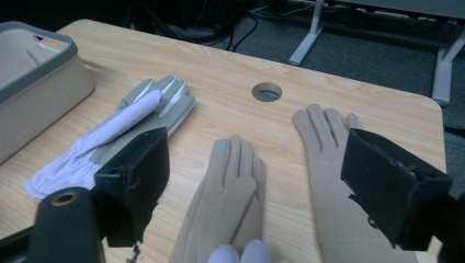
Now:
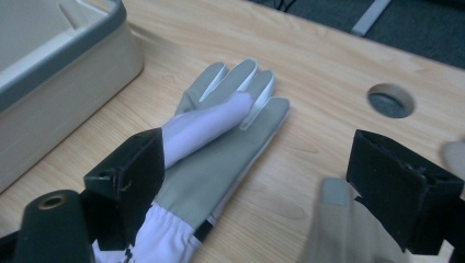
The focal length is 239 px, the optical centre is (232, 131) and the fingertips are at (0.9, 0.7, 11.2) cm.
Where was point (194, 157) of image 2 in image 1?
[125, 135]
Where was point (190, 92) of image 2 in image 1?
[126, 98]
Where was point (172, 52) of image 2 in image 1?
[117, 77]
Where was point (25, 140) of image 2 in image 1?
out of view
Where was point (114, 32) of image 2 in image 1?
[67, 62]
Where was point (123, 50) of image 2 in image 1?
[76, 75]
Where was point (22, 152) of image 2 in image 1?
out of view
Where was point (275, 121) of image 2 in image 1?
[183, 109]
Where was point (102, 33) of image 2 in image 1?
[58, 62]
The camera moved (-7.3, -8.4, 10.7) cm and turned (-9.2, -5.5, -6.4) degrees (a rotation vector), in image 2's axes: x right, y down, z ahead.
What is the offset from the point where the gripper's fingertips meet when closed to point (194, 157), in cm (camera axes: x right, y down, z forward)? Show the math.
Same point in image 1: (125, 135)
Lens distortion: small
With the camera's turn undone = (125, 135) rotated by (9.2, 5.5, 6.4) degrees = (153, 87)
Disparity in y = 87 - 157 = -70 px
Pixels from centre = 87 - 131 = -44 px
Depth = (focal length · move down - pixels from centre · move ahead) / disparity = (239 · (-8.4) - (-44) · 10.7) / (-70) = (-2007.6 - (-470.8)) / (-70) = -1536.8 / (-70) = 22.0 cm
Right of the camera = (x - centre x) · depth / focal length = (194 - 232) · 22.0 / 239 = -3.5 cm
Down from the camera = (y - centre y) · depth / focal length = (157 - 131) · 22.0 / 239 = 2.4 cm
From the fingertips = (right, down, depth) - fingertips = (-3.5, 2.4, 22.0) - (0.9, 0.7, 11.2) = (-4.4, 1.7, 10.8) cm
Would the fingertips close on that exact spot? no
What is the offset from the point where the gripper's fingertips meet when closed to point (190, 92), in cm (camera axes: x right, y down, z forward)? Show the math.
Same point in image 1: (126, 98)
Lens distortion: small
With the camera's turn undone = (126, 98) rotated by (9.2, 5.5, 6.4) degrees = (155, 49)
Disparity in y = 49 - 92 = -43 px
Pixels from centre = 49 - 131 = -82 px
Depth = (focal length · move down - pixels from centre · move ahead) / disparity = (239 · (-8.4) - (-82) · 10.7) / (-43) = (-2007.6 - (-877.4)) / (-43) = -1130.2 / (-43) = 26.3 cm
Right of the camera = (x - centre x) · depth / focal length = (190 - 232) · 26.3 / 239 = -4.6 cm
Down from the camera = (y - centre y) · depth / focal length = (92 - 131) · 26.3 / 239 = -4.3 cm
From the fingertips = (right, down, depth) - fingertips = (-4.6, -4.3, 26.3) - (0.9, 0.7, 11.2) = (-5.5, -5.0, 15.1) cm
Would the fingertips close on that exact spot? no
